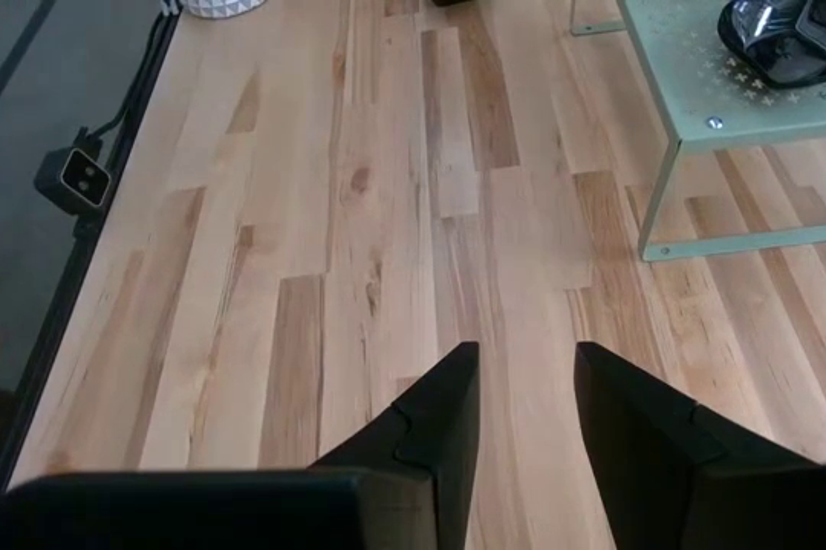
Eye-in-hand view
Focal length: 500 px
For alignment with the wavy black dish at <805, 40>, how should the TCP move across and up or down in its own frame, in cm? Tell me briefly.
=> Go 17.5 cm right and 8.3 cm up.
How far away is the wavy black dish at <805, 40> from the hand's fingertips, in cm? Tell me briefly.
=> 29.5 cm from the fingertips.
